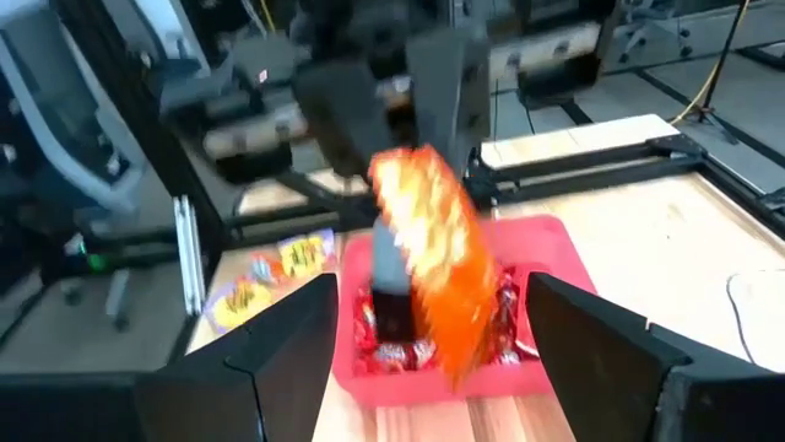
to point at the orange candy how must the gripper move in left right and up down -> 0.3cm to the left, 2.4cm up
What's the forward offset of the red tray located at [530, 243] from the fingertips along the tool axis? -> 34.4cm
From where this photo was taken, how far away is the orange candy? -> 9.6cm
